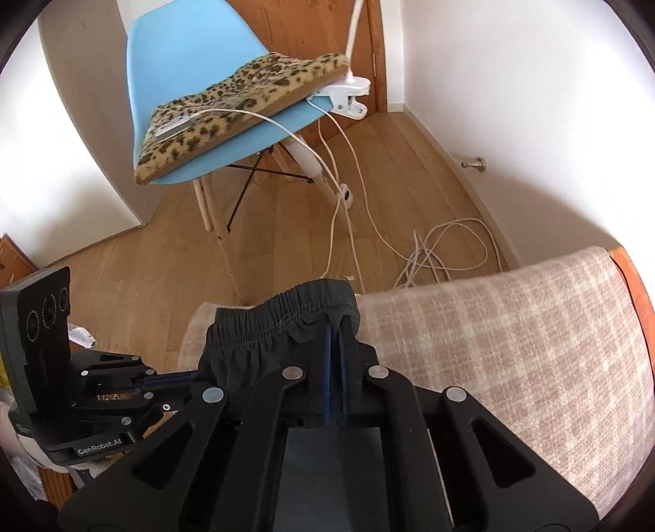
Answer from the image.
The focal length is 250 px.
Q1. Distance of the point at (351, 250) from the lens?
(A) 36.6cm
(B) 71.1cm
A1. B

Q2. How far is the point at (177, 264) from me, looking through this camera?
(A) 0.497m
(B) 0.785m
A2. B

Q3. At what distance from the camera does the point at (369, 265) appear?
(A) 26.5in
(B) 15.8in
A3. A

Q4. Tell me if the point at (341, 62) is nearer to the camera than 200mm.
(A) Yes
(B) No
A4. B

